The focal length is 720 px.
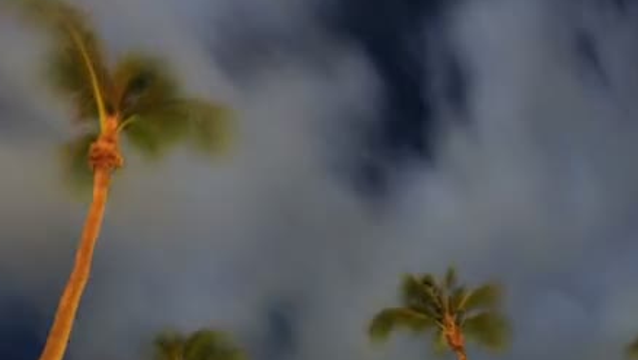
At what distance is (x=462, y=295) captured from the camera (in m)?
31.0

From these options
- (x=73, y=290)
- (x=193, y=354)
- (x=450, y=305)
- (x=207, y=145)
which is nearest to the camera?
(x=73, y=290)

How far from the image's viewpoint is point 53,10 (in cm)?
1654

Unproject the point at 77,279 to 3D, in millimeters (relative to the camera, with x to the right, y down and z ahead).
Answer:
(-5165, 2124, 15495)

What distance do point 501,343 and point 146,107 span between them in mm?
18650

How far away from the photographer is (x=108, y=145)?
17.7 metres

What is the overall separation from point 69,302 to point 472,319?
20.0 m

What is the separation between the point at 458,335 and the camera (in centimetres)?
3054

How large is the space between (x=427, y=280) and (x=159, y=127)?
1645 centimetres

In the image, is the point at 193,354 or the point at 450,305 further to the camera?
the point at 450,305

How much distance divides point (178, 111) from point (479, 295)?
1732cm

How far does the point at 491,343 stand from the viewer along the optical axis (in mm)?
29978

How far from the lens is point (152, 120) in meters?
18.7

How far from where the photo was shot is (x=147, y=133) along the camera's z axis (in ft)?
62.3

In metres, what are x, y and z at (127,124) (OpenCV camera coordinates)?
(-4.89, -1.41, 18.55)

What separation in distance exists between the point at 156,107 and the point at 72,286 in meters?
5.37

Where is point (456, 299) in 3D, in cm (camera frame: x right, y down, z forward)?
(594, 516, 3103)

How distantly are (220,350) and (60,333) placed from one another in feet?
39.4

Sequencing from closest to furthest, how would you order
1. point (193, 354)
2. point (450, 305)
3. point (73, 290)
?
point (73, 290) → point (193, 354) → point (450, 305)

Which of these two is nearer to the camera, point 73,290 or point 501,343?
point 73,290

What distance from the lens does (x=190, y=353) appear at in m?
25.7

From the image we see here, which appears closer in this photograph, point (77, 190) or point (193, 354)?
point (77, 190)

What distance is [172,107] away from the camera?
18551mm
